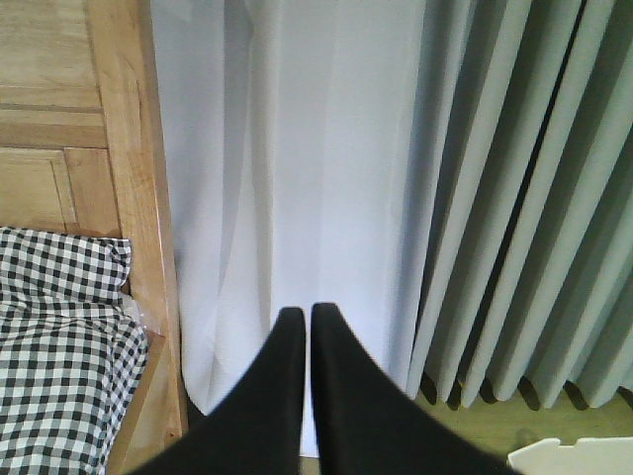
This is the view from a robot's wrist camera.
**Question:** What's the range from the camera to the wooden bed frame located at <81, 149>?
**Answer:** 699mm

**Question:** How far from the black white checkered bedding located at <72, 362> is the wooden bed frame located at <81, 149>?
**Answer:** 291mm

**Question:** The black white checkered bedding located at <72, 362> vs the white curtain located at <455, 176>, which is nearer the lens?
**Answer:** the black white checkered bedding

